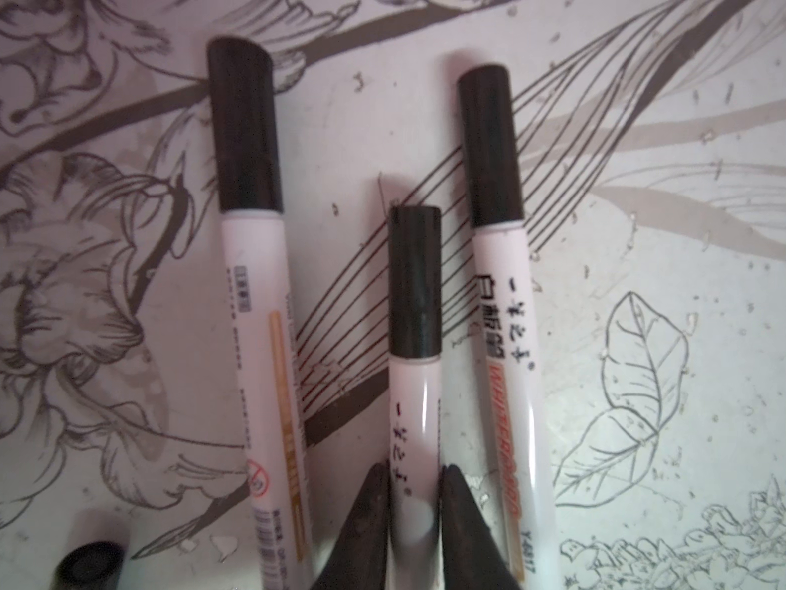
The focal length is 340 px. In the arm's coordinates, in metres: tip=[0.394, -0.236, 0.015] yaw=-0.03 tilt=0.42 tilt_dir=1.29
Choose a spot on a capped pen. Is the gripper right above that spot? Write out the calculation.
Capped pen: pixel (414, 405)
Spot straight below the gripper: (412, 486)
Gap right in the image ≈ -0.001 m
Gap up in the image ≈ 0.025 m
Image right, in the arm's axes = (cos(yaw), sin(yaw)) = (cos(-0.03), sin(-0.03)) = (1.000, -0.030)
Image up, in the arm's axes = (-sin(yaw), cos(yaw)) = (0.030, 1.000)
Move = gap right × image right + gap up × image up = -0.001 × (1.000, -0.030) + 0.025 × (0.030, 1.000) = (0.000, 0.025) m
Goal = tip + move = (0.394, -0.236) + (0.000, 0.025) = (0.394, -0.211) m
Length of the move = √(0.000² + 0.025²) = 0.025 m
Lined up (within 0.02 m)? 0.025 ≥ 0.02, so no
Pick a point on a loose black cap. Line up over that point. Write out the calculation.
Loose black cap: pixel (88, 567)
Spot straight below the gripper: (412, 486)
Gap right in the image ≈ -0.082 m
Gap up in the image ≈ -0.013 m
Image right, in the arm's axes = (cos(yaw), sin(yaw)) = (cos(-0.03), sin(-0.03)) = (1.000, -0.030)
Image up, in the arm's axes = (-sin(yaw), cos(yaw)) = (0.030, 1.000)
Move = gap right × image right + gap up × image up = -0.082 × (1.000, -0.030) + (-0.013) × (0.030, 1.000) = (-0.082, -0.011) m
Goal = tip + move = (0.394, -0.236) + (-0.082, -0.011) = (0.312, -0.247) m
Length of the move = √((-0.082)² + (-0.011)²) = 0.083 m
Lined up before the move (within 0.02 m)? 0.083 ≥ 0.02, so no
